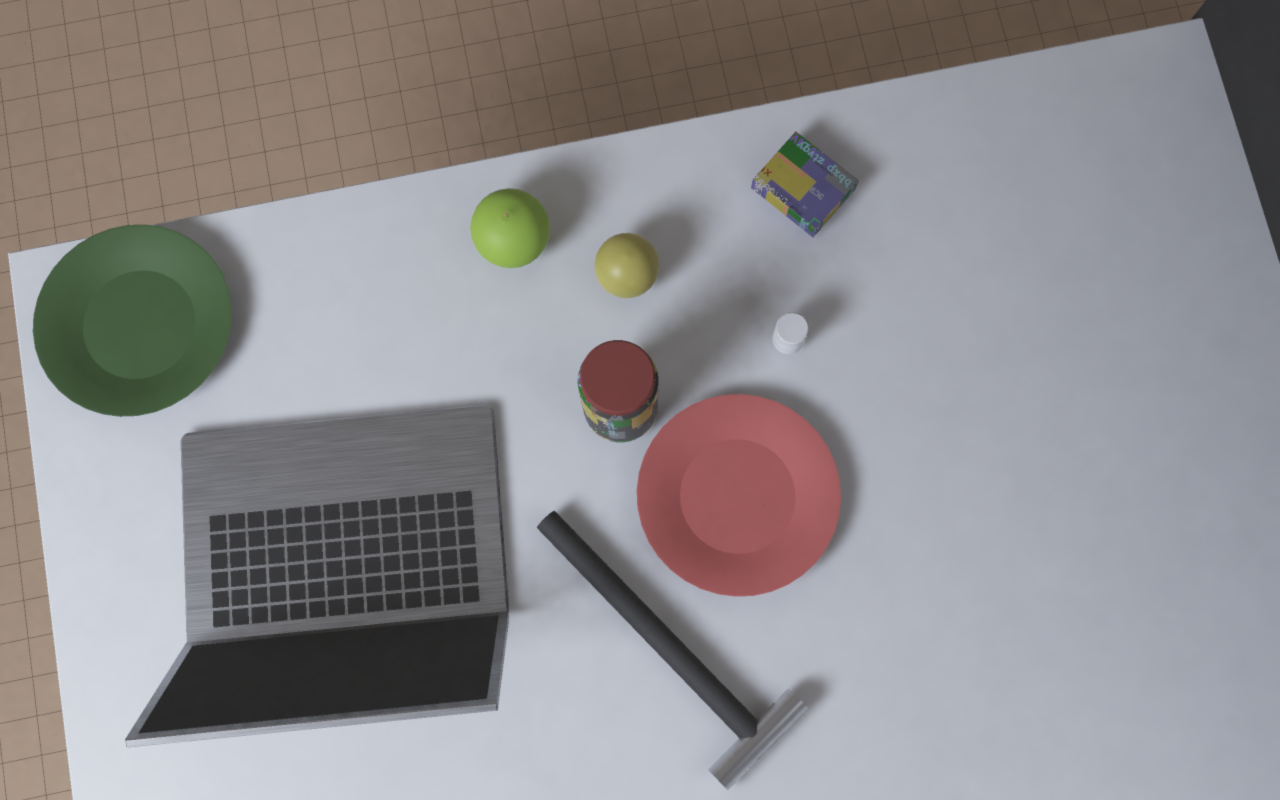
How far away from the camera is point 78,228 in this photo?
2243 mm

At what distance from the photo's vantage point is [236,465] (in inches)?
56.88

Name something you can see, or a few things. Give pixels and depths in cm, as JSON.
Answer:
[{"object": "jar", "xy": [619, 390], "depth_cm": 132.6}, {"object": "plate", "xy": [738, 495], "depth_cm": 144.2}]

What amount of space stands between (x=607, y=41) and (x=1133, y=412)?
1.168 metres

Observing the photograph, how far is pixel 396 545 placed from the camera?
142.5 cm

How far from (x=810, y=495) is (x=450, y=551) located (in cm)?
36.4

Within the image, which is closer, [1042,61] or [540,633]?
[540,633]

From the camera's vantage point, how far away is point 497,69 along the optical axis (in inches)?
90.31

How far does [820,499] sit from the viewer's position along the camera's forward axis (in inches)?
56.36

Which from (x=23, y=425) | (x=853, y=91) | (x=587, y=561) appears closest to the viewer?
(x=587, y=561)

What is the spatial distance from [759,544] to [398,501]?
364mm

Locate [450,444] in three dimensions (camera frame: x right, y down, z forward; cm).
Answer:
(-19.2, 4.5, 144.7)

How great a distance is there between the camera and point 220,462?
1.446 metres

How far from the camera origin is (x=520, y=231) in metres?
1.432

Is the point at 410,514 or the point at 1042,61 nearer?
the point at 410,514

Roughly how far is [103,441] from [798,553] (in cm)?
71.5

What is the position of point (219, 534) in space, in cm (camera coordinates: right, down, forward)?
(-42.0, 13.4, 142.9)

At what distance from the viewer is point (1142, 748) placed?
1391 millimetres
